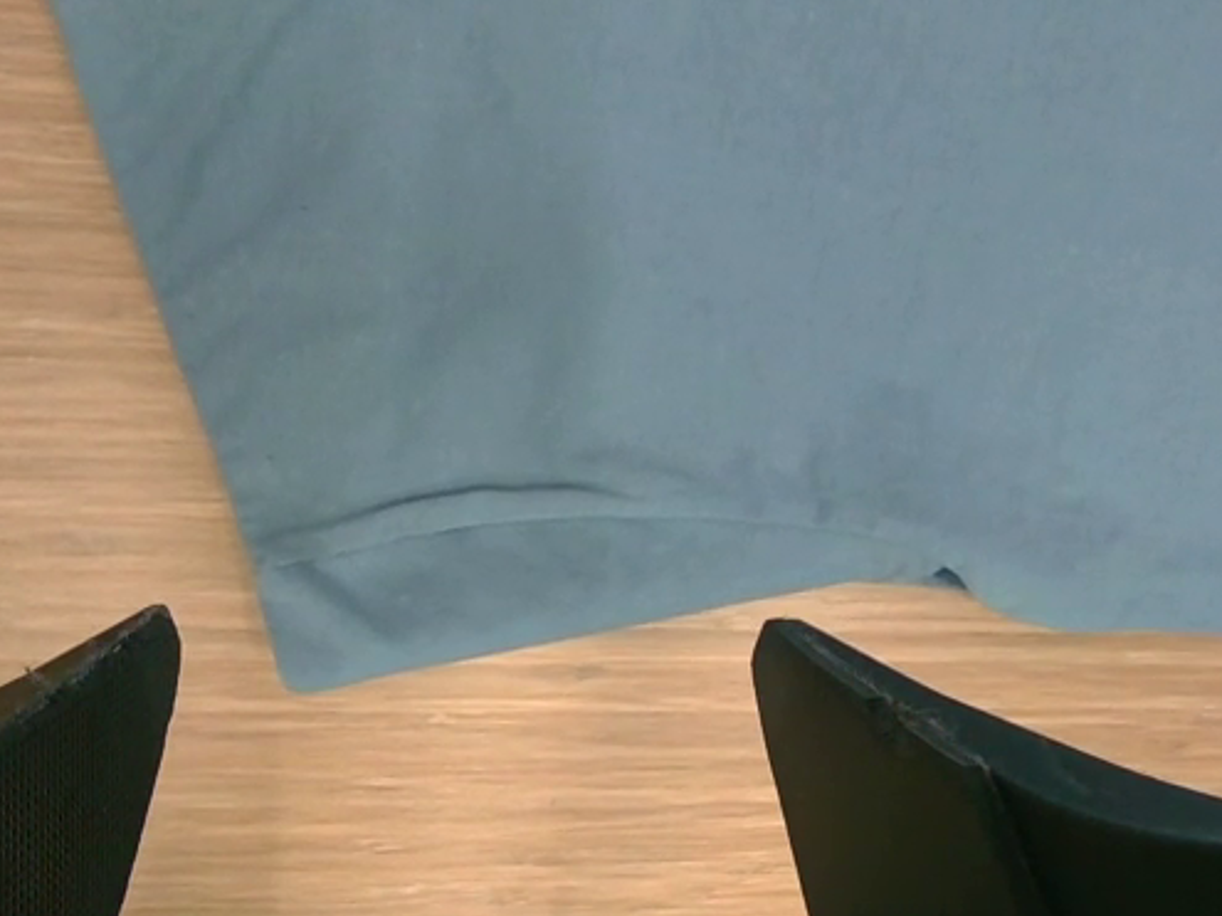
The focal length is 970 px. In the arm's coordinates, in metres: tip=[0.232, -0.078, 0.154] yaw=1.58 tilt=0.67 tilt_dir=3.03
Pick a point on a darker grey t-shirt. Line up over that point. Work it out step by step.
Darker grey t-shirt: pixel (623, 267)
Spot straight below the gripper: (431, 475)
Error right in the picture: about 0.056 m
Error up in the picture: about 0.060 m
Picture right, in the arm's axes = (cos(yaw), sin(yaw)) = (cos(1.58), sin(1.58)) = (-0.009, 1.000)
Picture up, in the arm's axes = (-sin(yaw), cos(yaw)) = (-1.000, -0.009)
Move = error right * picture right + error up * picture up = 0.056 * (-0.009, 1.000) + 0.060 * (-1.000, -0.009) = (-0.061, 0.055) m
New position = tip + move = (0.232, -0.078) + (-0.061, 0.055) = (0.171, -0.023) m
Length of the move = sqrt((-0.061)^2 + 0.055^2) = 0.082 m
Lined up before the move (within 0.02 m)? 0.082 >= 0.02, so no
